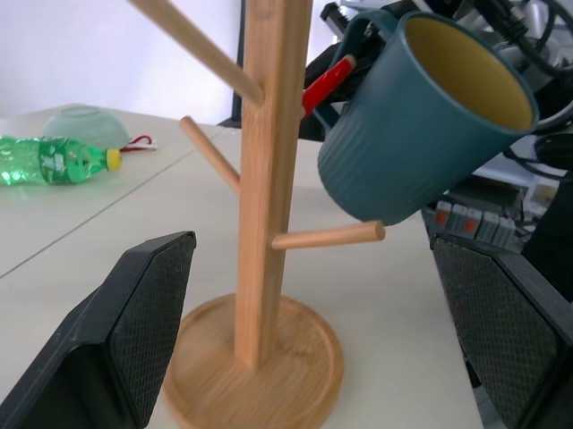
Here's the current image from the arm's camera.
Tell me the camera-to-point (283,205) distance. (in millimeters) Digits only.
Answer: 192
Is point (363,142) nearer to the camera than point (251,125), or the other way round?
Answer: point (251,125)
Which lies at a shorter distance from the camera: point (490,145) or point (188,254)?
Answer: point (188,254)
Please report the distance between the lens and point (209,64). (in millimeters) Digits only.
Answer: 131
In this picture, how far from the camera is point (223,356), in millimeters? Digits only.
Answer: 248
